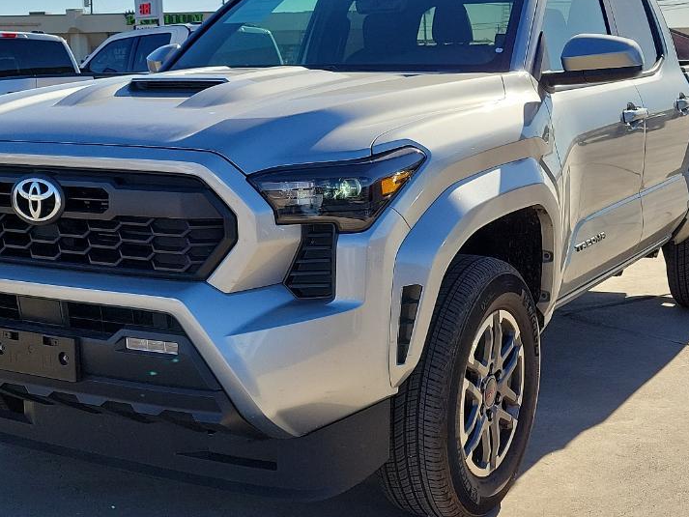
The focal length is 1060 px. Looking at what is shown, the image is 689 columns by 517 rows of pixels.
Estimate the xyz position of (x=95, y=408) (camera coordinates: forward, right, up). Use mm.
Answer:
(2928, -690, -415)

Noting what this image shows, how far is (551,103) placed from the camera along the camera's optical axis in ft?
12.9

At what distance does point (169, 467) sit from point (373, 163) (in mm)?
1036

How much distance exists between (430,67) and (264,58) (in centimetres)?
84

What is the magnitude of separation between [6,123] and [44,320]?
0.68 metres

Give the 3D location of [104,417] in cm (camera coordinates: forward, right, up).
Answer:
(308, -70, -46)

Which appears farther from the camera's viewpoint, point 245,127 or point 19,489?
point 19,489

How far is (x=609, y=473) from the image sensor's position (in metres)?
3.86

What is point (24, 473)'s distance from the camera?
388 cm

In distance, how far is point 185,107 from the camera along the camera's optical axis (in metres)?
3.19

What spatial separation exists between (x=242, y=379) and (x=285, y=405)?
0.49 feet

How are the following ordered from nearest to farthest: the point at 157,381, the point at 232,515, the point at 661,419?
the point at 157,381
the point at 232,515
the point at 661,419

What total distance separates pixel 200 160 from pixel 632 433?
2348 millimetres

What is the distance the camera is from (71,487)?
3755mm

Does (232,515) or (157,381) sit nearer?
(157,381)

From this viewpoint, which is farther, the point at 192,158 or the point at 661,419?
the point at 661,419

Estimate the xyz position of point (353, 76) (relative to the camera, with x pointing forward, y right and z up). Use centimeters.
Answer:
(383, 3, 65)

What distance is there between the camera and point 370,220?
2.83 m

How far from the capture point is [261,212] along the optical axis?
274 cm

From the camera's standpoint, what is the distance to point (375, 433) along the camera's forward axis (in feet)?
9.87

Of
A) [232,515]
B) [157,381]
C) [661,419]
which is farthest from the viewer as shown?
[661,419]

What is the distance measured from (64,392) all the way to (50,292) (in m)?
0.29

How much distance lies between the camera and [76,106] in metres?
3.36
